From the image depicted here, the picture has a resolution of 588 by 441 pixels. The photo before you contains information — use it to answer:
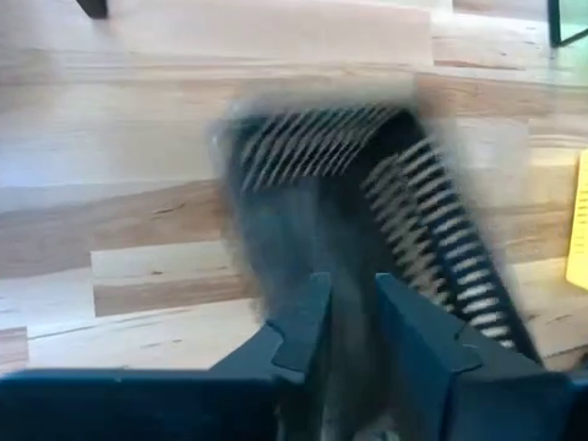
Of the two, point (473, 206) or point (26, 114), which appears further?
point (473, 206)

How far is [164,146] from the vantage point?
0.283m

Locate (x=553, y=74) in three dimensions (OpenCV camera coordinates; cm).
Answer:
(24.7, -14.0, 35.9)

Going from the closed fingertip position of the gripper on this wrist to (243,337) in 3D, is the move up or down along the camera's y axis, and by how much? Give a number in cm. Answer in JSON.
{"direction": "down", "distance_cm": 6.7}

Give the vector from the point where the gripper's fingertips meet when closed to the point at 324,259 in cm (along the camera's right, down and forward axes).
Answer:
(0.5, 1.0, 19.6)

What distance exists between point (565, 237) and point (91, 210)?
408 mm

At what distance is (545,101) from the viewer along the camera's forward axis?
1.171 ft

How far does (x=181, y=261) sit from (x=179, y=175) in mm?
60

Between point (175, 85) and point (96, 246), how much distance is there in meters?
0.123

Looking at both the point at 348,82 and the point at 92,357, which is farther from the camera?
the point at 348,82

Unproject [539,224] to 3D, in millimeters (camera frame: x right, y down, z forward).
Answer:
(232, 4, 356)

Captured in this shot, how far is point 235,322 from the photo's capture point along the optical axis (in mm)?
295

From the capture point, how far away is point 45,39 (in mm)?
267

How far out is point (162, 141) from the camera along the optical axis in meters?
0.283

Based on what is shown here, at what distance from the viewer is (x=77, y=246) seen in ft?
0.891

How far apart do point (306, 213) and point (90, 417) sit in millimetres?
270

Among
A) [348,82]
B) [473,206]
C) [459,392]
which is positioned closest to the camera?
[459,392]

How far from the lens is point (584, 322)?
0.369 m

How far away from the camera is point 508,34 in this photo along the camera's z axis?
1.138 ft

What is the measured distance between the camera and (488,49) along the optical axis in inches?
13.48

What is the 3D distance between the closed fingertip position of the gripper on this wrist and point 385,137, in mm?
214

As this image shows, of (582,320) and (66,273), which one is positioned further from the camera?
(582,320)

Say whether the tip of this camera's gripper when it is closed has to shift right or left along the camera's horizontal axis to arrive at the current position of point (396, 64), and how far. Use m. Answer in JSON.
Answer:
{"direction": "right", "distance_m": 0.067}

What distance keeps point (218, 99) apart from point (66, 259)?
5.85 inches

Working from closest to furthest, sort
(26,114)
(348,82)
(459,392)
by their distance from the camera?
1. (459,392)
2. (26,114)
3. (348,82)

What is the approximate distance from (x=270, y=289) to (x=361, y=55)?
0.650 ft

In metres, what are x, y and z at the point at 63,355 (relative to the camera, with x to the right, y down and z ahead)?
(-0.151, 0.089, 0.270)
